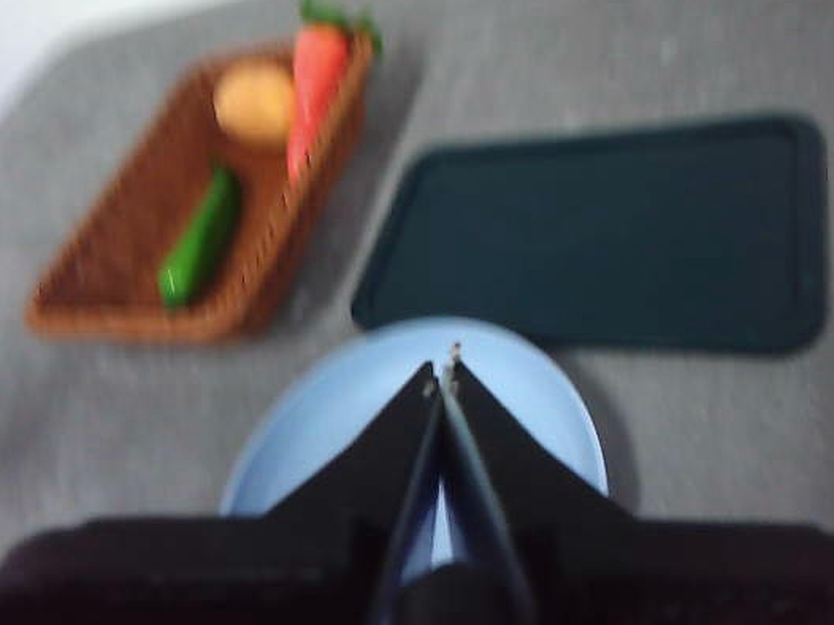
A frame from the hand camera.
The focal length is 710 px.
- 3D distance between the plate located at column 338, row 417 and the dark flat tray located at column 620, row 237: 19.5 centimetres
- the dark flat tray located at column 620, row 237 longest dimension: 27.2 centimetres
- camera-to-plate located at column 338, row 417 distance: 41.5 centimetres
